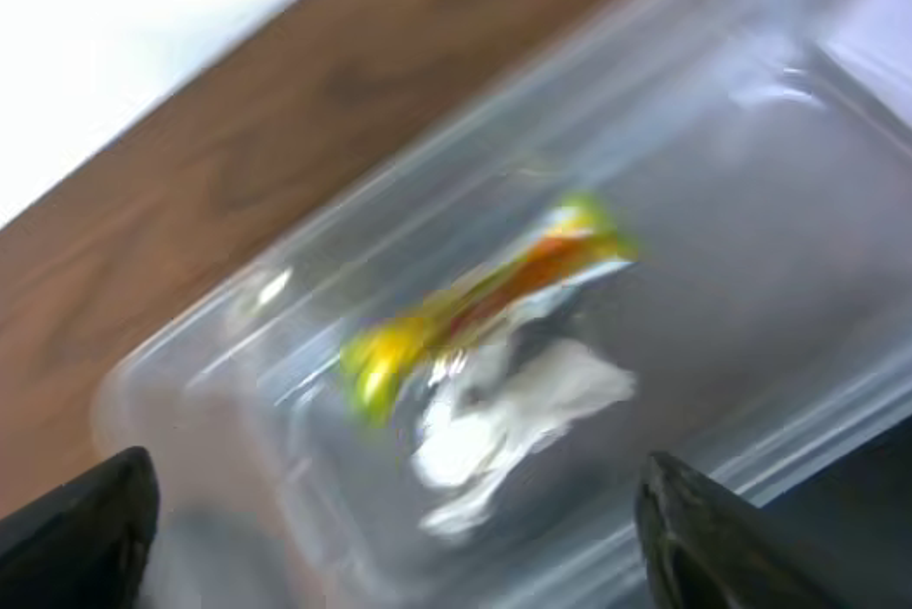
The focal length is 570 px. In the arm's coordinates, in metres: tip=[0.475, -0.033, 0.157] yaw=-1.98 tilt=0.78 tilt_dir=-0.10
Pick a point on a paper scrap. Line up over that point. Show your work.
Paper scrap: pixel (517, 420)
Spot straight below the gripper: (493, 484)
Error right in the image ≈ 0.012 m
Error up in the image ≈ 0.025 m
Image right, in the arm's axes = (cos(yaw), sin(yaw)) = (cos(-1.98), sin(-1.98)) = (-0.398, -0.917)
Image up, in the arm's axes = (-sin(yaw), cos(yaw)) = (0.917, -0.398)
Move = error right · image right + error up · image up = 0.012 · (-0.398, -0.917) + 0.025 · (0.917, -0.398) = (0.018, -0.021) m
Goal = tip + move = (0.475, -0.033) + (0.018, -0.021) = (0.493, -0.054) m
Length of the move = √(0.018² + (-0.021)²) = 0.028 m
Lined up before moving (within 0.02 m)? 0.028 ≥ 0.02, so no
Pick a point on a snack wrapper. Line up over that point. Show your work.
Snack wrapper: pixel (482, 314)
Spot straight below the gripper: (493, 484)
Error right in the image ≈ 0.001 m
Error up in the image ≈ 0.069 m
Image right, in the arm's axes = (cos(yaw), sin(yaw)) = (cos(-1.98), sin(-1.98)) = (-0.398, -0.917)
Image up, in the arm's axes = (-sin(yaw), cos(yaw)) = (0.917, -0.398)
Move = error right · image right + error up · image up = 0.001 · (-0.398, -0.917) + 0.069 · (0.917, -0.398) = (0.063, -0.028) m
Goal = tip + move = (0.475, -0.033) + (0.063, -0.028) = (0.538, -0.061) m
Length of the move = √(0.063² + (-0.028)²) = 0.069 m
Lined up before moving (within 0.02 m)? 0.069 ≥ 0.02, so no
